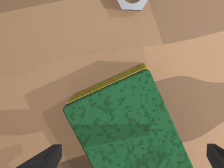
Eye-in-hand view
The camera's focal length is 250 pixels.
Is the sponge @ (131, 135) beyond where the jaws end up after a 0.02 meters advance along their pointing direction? Yep.
